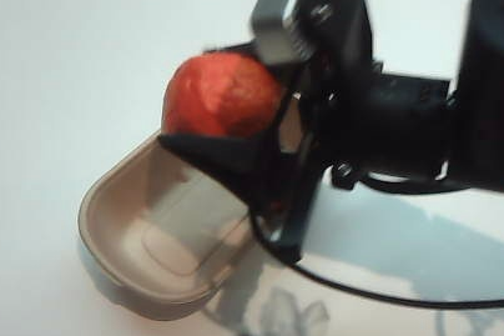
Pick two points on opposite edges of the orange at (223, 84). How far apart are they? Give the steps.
Physical span ≈ 5.2 cm
Edge pixels: (220, 137), (225, 51)
Span in the image = √((225 - 220)² + (137 - 51)²) = 86 px
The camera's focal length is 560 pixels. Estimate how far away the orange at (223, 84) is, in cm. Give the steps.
Depth = focal length · physical span / span in the image = 560 · 5.2 / 86 = 33.9 cm
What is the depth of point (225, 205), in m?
0.444
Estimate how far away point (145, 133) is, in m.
0.475
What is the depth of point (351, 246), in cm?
43.5
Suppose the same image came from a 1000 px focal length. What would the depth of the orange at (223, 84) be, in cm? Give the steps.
Depth = focal length · physical span / span in the image = 1000 · 5.2 / 86 = 60.5 cm
